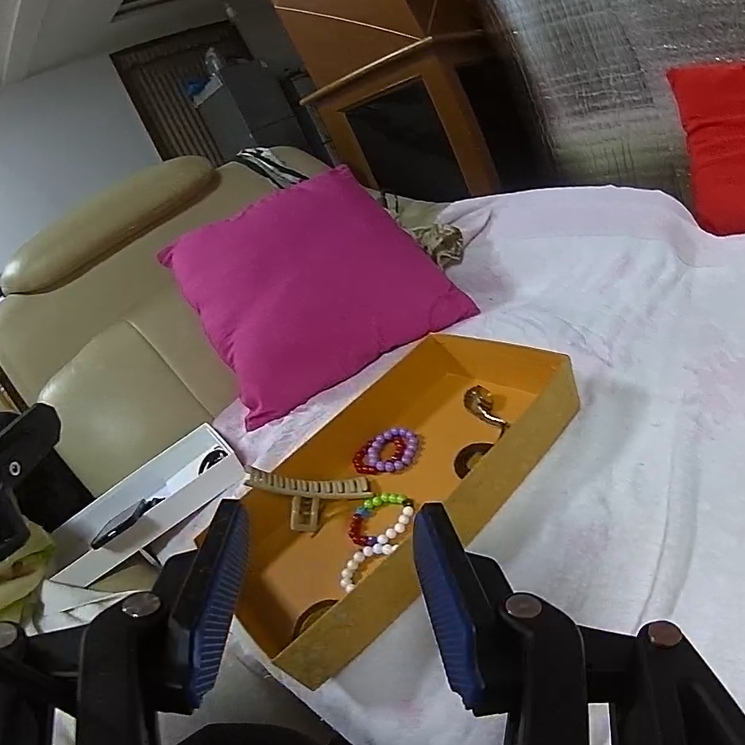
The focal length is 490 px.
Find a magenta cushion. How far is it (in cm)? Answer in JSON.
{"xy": [302, 288], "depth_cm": 70.5}
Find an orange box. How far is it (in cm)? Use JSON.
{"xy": [293, 572], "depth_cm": 44.5}
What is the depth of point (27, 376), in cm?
79.7
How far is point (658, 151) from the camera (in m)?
0.83
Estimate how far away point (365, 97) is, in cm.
105.2
